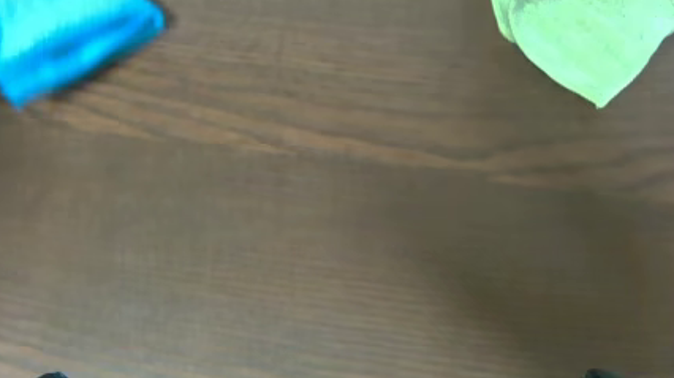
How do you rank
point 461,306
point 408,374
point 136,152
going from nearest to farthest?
point 408,374
point 461,306
point 136,152

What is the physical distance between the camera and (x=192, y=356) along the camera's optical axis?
30.9 centimetres

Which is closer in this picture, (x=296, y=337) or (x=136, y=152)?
(x=296, y=337)

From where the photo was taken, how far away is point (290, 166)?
0.37 meters

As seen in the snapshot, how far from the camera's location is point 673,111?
15.96 inches

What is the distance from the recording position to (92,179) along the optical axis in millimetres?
361

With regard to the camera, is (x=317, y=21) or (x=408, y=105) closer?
(x=408, y=105)

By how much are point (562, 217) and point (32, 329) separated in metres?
0.36

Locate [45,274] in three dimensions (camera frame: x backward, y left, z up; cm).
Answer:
(-32.8, 19.4, -5.7)

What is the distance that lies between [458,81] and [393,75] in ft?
0.17

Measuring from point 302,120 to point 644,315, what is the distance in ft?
0.88

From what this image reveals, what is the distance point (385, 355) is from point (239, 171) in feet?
0.53

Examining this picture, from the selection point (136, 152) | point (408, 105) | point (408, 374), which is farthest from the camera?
point (408, 105)

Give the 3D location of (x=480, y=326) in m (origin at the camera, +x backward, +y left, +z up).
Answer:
(-0.326, -0.091, -0.088)

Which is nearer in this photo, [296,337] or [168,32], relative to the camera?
[296,337]

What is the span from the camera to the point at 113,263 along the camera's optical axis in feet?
1.09

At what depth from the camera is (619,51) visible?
39.0cm

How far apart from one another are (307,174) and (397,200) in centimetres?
6.6

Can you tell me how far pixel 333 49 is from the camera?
420 millimetres

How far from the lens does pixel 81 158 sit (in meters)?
0.37

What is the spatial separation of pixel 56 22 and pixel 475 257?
0.34 m

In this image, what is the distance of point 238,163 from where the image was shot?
0.37m

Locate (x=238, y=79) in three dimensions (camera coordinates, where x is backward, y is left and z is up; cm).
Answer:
(-40.3, 7.7, 8.4)
